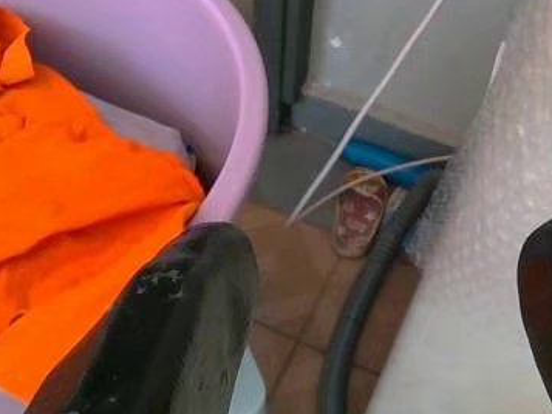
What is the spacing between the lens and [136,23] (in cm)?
42.7

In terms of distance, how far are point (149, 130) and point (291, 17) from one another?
57.6 centimetres

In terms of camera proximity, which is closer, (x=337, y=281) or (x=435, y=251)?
(x=435, y=251)

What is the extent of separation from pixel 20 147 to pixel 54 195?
0.179 ft

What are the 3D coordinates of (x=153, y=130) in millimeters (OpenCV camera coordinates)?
(-81, -51, 433)

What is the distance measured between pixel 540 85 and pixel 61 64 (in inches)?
13.49

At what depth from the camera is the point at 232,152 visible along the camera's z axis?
0.305 m

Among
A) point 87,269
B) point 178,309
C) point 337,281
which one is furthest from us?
point 337,281

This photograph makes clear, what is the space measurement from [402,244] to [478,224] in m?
0.654

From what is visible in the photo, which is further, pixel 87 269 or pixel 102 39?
pixel 102 39

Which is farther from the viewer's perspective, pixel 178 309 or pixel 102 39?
pixel 102 39

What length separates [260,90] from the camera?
0.329 m

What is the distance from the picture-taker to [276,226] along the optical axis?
1.001 metres

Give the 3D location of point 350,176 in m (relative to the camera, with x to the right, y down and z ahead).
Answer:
(0.124, -0.050, 1.029)

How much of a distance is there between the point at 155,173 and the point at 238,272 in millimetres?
278

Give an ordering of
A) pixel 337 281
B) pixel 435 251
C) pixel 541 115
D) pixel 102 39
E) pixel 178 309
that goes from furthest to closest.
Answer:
pixel 337 281
pixel 102 39
pixel 435 251
pixel 541 115
pixel 178 309

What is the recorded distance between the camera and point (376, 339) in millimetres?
895

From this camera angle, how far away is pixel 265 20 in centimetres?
96.3

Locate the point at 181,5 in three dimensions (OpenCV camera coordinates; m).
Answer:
(-0.057, -0.123, 0.393)

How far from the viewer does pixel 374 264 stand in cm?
93.9

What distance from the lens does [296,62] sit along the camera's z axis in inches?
39.46

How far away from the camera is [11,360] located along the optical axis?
223 mm

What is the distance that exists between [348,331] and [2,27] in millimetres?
605
